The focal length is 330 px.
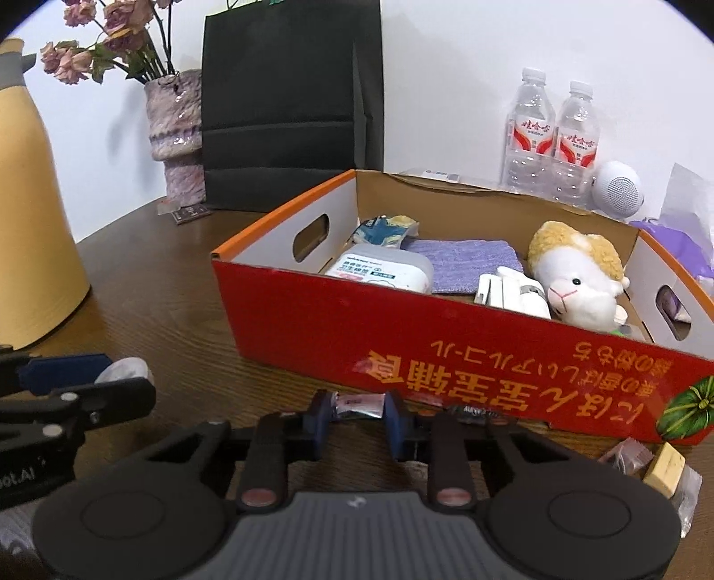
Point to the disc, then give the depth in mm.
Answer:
[123,370], 132 mm

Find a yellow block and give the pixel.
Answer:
(665, 464)

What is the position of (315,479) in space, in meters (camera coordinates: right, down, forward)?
(-0.019, 0.071, 0.135)

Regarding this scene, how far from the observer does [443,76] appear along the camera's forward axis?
35.6cm

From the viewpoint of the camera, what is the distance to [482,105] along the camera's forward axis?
36.5 cm

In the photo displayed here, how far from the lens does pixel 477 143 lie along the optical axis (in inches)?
15.76

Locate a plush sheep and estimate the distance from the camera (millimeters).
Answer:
[579,276], 200 millimeters

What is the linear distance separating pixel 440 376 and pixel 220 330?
15.5 centimetres

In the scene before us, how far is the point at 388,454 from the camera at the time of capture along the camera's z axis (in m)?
0.146

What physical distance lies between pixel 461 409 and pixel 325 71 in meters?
0.369

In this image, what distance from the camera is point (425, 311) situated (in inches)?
5.06

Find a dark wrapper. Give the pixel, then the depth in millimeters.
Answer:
[473,413], 154 millimeters

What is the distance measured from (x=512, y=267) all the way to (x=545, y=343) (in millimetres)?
162

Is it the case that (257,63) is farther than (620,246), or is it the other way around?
(257,63)

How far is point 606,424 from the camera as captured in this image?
0.446 feet

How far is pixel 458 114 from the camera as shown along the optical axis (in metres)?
0.384

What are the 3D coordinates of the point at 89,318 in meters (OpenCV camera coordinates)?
(-0.251, -0.002, 0.235)

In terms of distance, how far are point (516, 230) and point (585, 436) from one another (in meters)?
0.218

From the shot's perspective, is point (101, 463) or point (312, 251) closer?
point (101, 463)

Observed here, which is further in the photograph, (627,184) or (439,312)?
(627,184)

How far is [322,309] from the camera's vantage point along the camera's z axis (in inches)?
5.68
